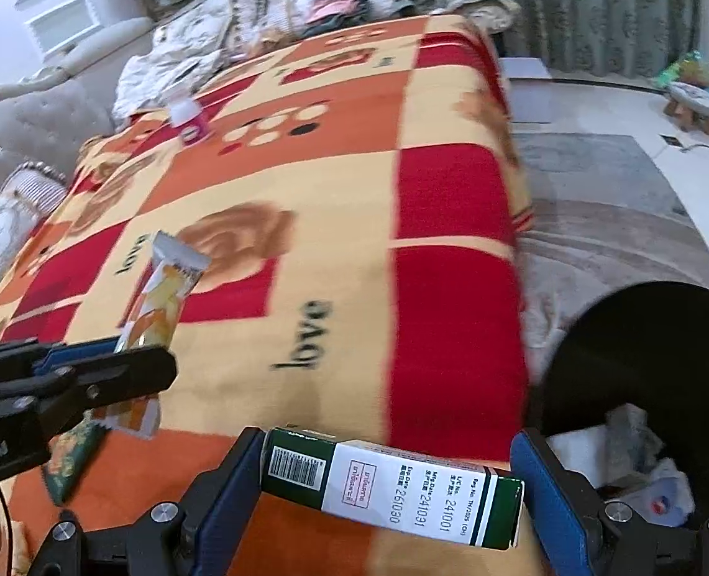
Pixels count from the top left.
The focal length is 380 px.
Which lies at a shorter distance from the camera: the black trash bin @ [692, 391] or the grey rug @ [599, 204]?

black trash bin

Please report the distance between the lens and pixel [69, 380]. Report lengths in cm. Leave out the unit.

9.4

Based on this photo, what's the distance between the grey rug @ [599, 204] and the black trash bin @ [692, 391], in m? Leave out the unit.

0.827

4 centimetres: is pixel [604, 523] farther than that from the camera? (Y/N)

Y

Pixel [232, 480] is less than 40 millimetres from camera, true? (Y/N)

N

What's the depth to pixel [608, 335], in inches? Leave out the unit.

8.1

